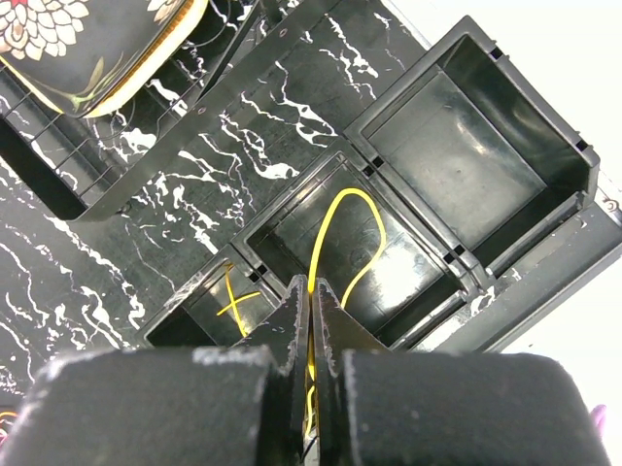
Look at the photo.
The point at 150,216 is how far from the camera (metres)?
0.39 m
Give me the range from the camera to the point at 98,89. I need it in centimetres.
33 cm
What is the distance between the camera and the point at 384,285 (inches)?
15 in
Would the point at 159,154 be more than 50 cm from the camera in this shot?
no
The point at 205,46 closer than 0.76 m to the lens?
yes
